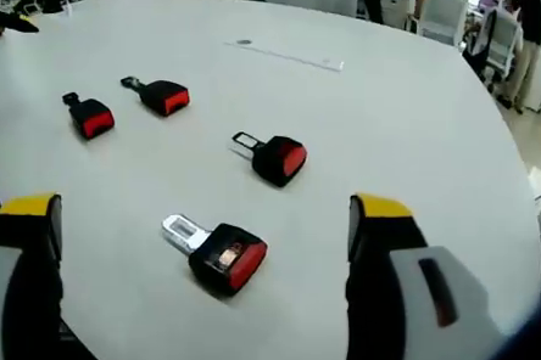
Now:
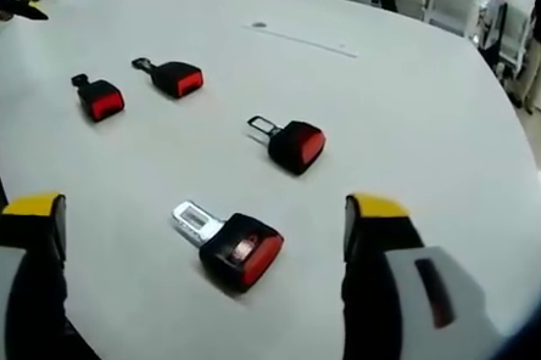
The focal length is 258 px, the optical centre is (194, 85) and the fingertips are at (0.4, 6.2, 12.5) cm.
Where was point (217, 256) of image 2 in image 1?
[205, 263]
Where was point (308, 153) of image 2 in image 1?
[290, 166]
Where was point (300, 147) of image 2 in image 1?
[282, 161]
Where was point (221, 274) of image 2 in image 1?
[209, 279]
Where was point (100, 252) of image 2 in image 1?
[95, 262]
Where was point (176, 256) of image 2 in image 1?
[166, 263]
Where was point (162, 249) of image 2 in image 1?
[153, 258]
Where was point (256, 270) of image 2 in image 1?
[242, 275]
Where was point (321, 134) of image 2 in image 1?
[302, 148]
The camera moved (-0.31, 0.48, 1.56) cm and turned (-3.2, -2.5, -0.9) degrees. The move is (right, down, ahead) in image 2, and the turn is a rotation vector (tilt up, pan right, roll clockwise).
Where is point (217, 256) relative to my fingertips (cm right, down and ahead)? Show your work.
Match in image 1: (205, 263)
Lens distortion: too large to triangulate
Depth by eye ≈ 14.1 cm
Right of the camera ≈ 1.5 cm
Down from the camera ≈ 11.2 cm
From the fingertips = (right, down, depth) - fingertips = (1.5, 11.2, 14.1) - (0.4, 6.2, 12.5) = (1.1, 5.0, 1.6) cm
Would the fingertips close on that exact spot? no
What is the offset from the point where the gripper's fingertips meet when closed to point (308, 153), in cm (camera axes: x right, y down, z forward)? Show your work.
Match in image 1: (290, 166)
Lens distortion: too large to triangulate
Depth by eye ≈ 22.0 cm
Right of the camera ≈ 10.8 cm
Down from the camera ≈ 6.4 cm
From the fingertips = (right, down, depth) - fingertips = (10.8, 6.4, 22.0) - (0.4, 6.2, 12.5) = (10.4, 0.2, 9.5) cm
Would the fingertips close on that exact spot? no
